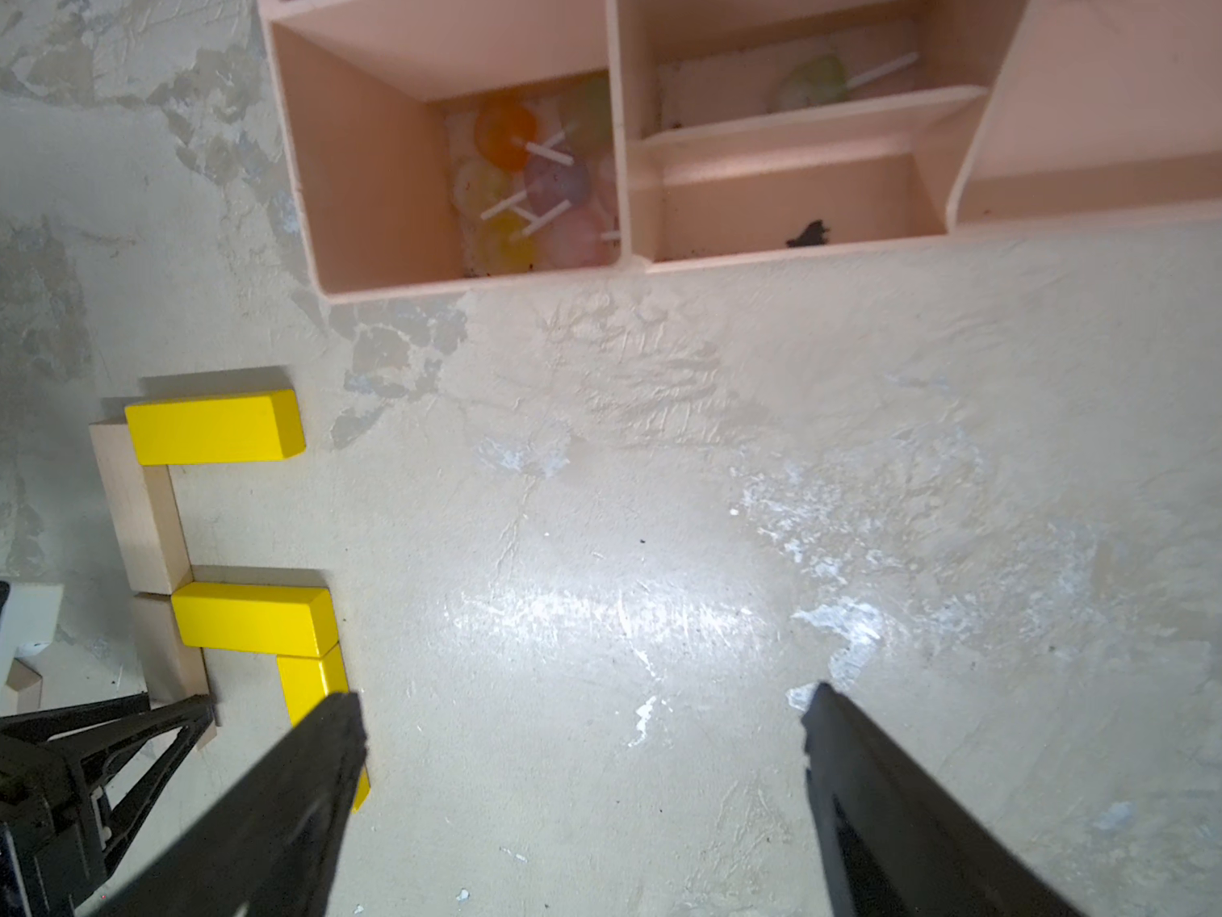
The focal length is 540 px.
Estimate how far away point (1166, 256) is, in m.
0.174
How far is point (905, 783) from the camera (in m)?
0.073
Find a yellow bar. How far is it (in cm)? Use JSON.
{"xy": [223, 427], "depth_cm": 26.3}
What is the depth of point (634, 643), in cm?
25.2
